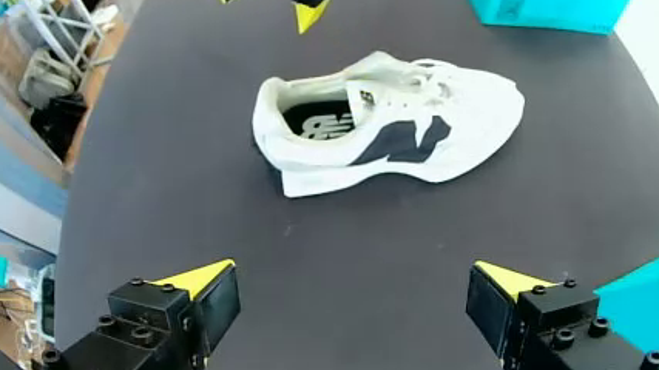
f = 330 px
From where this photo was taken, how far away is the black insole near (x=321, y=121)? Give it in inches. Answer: about 12.8 in
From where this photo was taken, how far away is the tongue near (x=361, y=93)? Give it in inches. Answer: about 11.0 in
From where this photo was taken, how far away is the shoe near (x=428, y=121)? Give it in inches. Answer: about 11.3 in
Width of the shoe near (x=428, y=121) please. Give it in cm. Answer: about 11.5 cm
